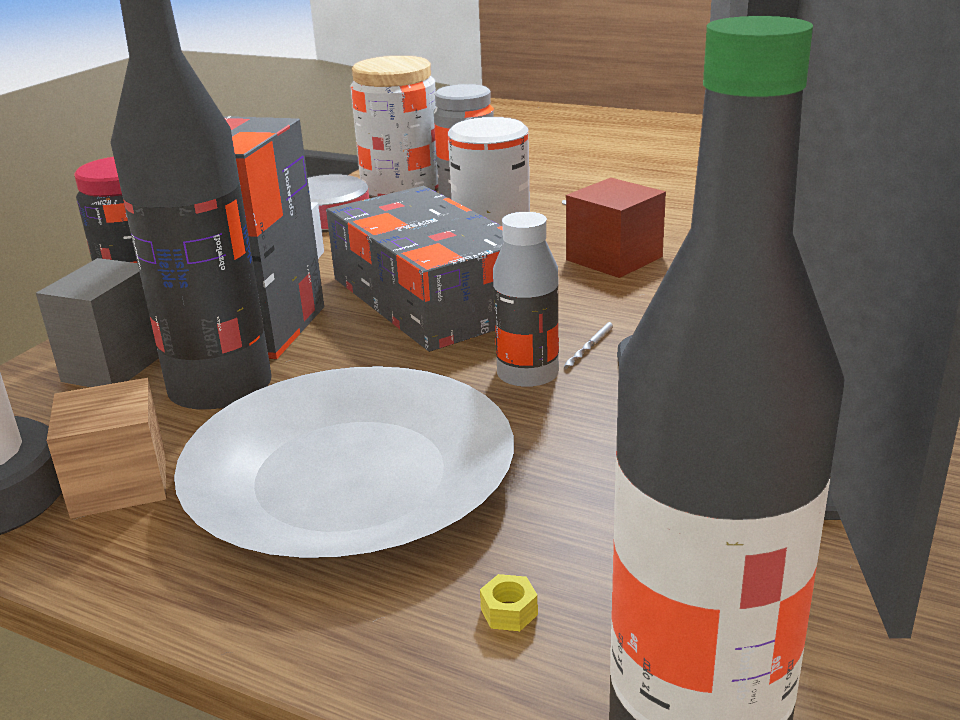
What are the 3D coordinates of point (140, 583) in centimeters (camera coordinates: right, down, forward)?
(-18.5, 12.2, 54.0)

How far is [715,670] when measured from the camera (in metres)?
0.361

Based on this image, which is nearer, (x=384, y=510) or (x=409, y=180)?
(x=384, y=510)

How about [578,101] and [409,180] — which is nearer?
[409,180]

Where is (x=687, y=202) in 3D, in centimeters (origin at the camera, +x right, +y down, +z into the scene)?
(21.5, -16.3, 102.6)

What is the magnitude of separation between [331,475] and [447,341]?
18.6cm

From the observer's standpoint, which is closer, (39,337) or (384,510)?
(384,510)

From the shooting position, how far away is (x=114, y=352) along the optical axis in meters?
0.723

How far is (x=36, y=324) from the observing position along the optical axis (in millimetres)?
2842

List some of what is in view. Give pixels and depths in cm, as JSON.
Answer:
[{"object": "plate", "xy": [344, 462], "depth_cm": 62.7}]

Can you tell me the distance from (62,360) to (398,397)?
26.0 cm

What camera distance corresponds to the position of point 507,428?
62.0cm

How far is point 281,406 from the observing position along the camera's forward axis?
0.670 m

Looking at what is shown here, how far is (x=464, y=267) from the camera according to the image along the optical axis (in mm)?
747

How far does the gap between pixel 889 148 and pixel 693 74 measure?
38.58 inches

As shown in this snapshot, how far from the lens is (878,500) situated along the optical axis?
388mm

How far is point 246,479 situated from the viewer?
612 mm

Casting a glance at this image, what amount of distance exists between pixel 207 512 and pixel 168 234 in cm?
18.8
